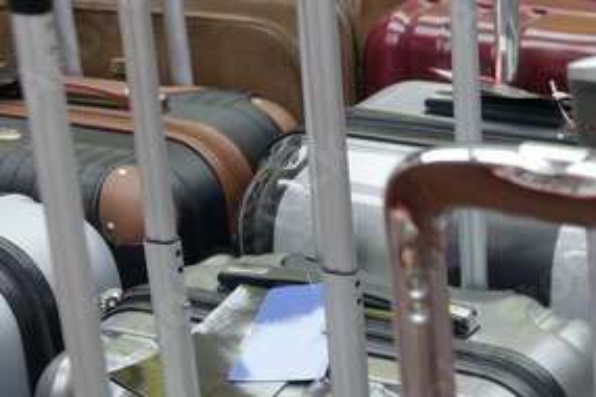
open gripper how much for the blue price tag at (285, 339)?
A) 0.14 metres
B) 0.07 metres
B
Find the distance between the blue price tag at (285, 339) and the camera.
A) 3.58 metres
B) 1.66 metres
B
